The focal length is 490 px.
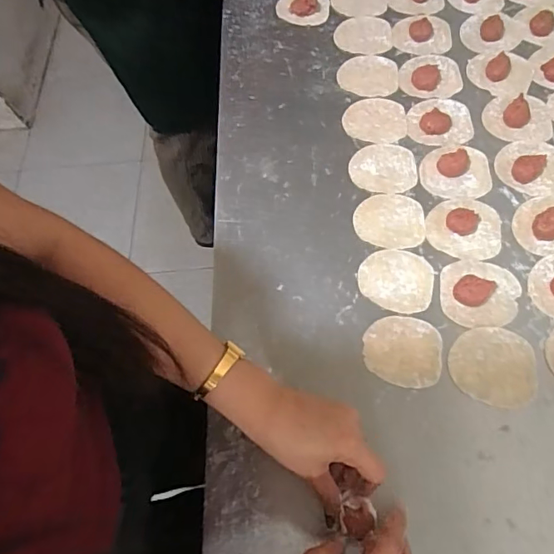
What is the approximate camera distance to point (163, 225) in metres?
1.505

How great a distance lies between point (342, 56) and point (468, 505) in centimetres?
54.9

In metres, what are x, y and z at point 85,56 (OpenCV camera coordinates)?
(-0.590, -0.689, 1.508)

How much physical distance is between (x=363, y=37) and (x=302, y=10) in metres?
0.101

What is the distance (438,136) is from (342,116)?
125 millimetres

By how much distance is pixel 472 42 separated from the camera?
620mm

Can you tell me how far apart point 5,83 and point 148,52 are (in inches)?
36.42

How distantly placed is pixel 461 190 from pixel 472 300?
0.141 metres

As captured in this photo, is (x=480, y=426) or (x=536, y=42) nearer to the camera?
(x=480, y=426)

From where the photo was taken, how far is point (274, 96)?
0.631m

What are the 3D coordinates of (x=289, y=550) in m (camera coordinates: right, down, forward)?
(0.014, 0.230, 0.451)

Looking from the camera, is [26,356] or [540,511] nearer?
[26,356]

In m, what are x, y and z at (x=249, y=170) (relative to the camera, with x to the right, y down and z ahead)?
(-0.033, -0.131, 0.592)

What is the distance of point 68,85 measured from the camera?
156.2 cm

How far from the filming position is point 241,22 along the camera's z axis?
26.45 inches

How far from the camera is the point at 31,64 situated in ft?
5.042

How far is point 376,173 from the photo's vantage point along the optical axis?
57.1cm

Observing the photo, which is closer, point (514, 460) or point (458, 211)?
point (514, 460)

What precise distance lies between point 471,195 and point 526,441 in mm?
263

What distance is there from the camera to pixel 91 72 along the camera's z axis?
1.522 m

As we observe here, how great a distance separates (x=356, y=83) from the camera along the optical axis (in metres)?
0.624

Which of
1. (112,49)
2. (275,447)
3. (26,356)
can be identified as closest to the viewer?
(26,356)

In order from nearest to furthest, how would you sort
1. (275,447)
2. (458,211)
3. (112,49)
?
1. (275,447)
2. (458,211)
3. (112,49)
